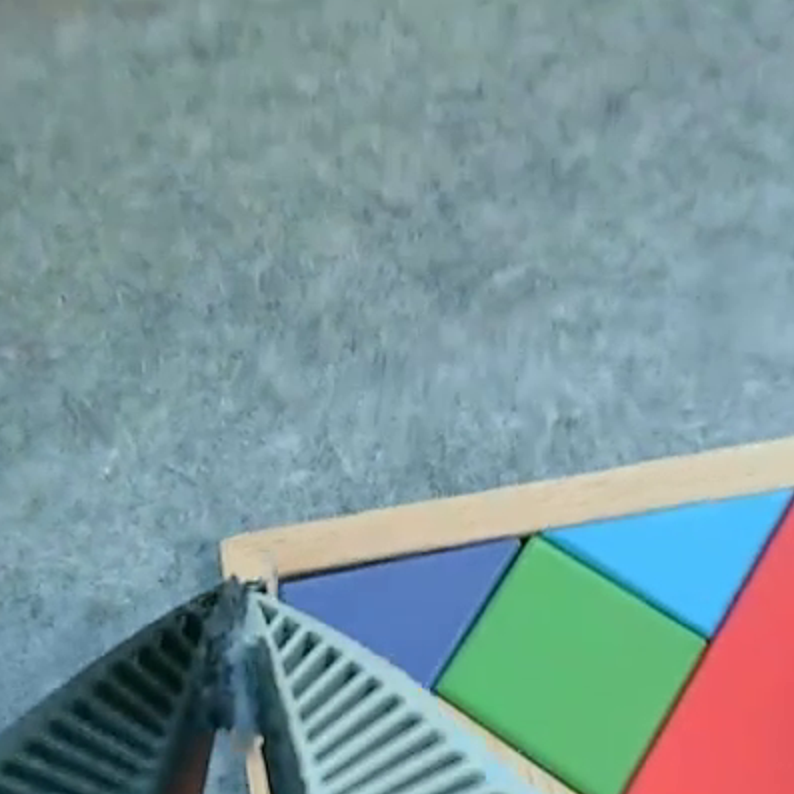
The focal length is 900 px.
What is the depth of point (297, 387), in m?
0.201
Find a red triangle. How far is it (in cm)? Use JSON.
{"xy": [775, 727], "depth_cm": 15.5}
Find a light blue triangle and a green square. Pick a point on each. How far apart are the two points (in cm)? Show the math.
Light blue triangle: pixel (665, 551), depth ≈ 16.9 cm
Green square: pixel (573, 667), depth ≈ 16.2 cm
Difference in the image plane ≈ 2.8 cm
Depth difference = 16.9 − 16.2 = 0.7 cm
Total distance = √(difference in the image plane² + depth difference²) = √(2.8² + 0.7²) = 2.9 cm
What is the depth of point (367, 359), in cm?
20.2
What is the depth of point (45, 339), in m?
0.214
